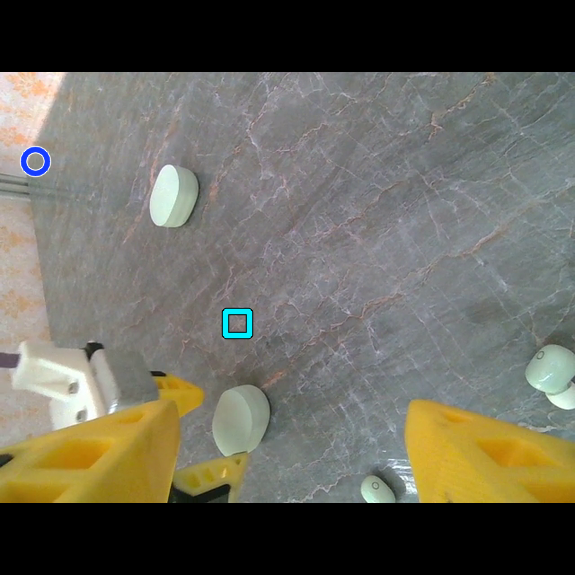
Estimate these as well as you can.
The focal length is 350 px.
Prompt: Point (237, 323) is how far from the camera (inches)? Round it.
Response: about 12 in

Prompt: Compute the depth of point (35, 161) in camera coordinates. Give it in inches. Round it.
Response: about 26 in

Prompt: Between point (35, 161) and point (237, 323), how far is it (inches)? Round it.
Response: about 25 in

